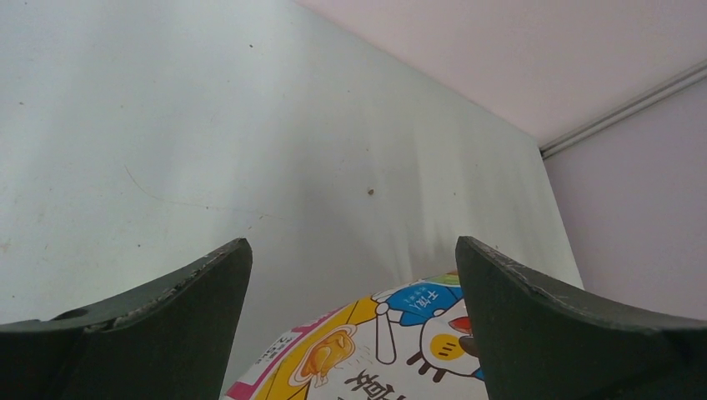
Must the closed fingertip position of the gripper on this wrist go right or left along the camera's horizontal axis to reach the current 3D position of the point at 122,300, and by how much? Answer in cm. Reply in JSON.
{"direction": "left", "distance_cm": 5.3}

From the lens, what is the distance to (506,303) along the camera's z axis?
0.101m

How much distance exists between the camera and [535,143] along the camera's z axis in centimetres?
95.0

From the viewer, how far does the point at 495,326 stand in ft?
0.355

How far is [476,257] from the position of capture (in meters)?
0.125

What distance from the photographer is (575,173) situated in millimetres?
922

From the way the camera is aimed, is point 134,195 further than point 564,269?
No

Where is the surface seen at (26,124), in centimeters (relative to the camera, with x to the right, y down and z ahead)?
(-28.2, -6.5, 30.3)

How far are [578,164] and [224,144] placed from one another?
0.891m

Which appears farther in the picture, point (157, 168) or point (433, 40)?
point (433, 40)

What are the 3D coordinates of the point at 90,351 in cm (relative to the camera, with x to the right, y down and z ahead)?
(-4.5, 2.6, 6.0)

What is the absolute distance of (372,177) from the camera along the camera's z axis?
52.7cm

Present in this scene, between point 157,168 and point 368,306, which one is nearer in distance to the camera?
point 368,306

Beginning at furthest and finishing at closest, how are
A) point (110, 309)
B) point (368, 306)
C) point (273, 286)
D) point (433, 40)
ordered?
point (433, 40)
point (273, 286)
point (368, 306)
point (110, 309)

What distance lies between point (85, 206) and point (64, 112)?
0.094 m

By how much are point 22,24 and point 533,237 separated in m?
0.826

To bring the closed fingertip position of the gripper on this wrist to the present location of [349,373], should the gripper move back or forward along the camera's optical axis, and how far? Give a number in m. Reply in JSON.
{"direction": "forward", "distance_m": 0.082}

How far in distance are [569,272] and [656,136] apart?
368 mm

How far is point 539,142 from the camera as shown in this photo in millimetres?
979

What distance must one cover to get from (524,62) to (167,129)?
68.3cm

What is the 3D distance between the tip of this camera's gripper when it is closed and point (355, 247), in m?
0.311

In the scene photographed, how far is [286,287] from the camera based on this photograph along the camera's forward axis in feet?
1.250

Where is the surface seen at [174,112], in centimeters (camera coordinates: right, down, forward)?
(-19.6, -9.5, 38.6)

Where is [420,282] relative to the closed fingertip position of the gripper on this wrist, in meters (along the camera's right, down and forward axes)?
(0.058, 0.054, 0.167)

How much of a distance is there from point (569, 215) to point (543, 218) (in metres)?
0.167

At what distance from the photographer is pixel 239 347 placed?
1.085 ft

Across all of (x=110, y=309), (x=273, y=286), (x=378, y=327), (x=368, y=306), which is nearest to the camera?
(x=110, y=309)
